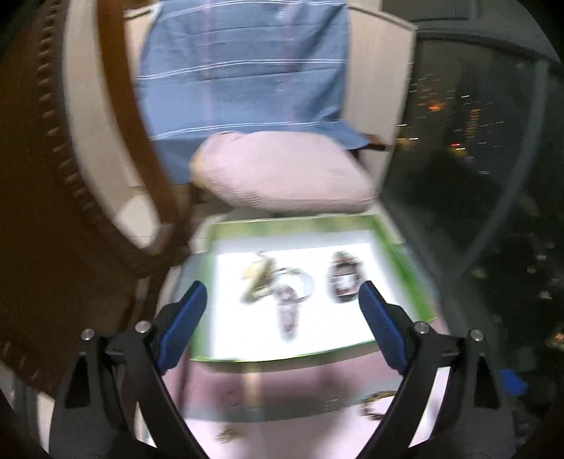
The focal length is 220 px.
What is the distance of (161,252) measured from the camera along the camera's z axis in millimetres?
234

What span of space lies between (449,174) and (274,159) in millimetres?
765

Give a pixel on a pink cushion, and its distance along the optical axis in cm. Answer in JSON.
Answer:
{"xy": [282, 176], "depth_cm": 40.9}

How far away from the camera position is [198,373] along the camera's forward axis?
8.09 inches

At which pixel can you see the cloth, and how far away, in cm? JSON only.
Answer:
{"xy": [252, 97], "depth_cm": 80.2}

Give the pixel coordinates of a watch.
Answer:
(259, 278)

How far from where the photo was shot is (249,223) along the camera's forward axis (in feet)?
1.057

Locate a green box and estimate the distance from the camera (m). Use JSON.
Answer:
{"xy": [296, 347], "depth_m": 0.243}

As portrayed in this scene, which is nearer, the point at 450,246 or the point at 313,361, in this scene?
the point at 313,361

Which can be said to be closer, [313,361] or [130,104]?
[130,104]

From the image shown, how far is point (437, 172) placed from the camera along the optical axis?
0.772 m

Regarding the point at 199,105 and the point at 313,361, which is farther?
the point at 199,105

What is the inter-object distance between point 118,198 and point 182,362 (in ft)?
4.001

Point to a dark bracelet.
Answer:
[343,278]

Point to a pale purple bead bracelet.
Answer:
(287,312)

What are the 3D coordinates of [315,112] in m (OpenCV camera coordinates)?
(0.152, -0.503, 0.871)

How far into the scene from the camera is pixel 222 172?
40.7 centimetres

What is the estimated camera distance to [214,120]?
78.3cm

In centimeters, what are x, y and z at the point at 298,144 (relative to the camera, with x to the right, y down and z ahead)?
(4.5, -21.6, 55.6)

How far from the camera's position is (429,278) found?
0.795 meters

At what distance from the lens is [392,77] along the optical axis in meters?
0.792

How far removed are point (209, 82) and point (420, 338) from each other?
38.55 inches

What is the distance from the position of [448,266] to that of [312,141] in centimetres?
74.2
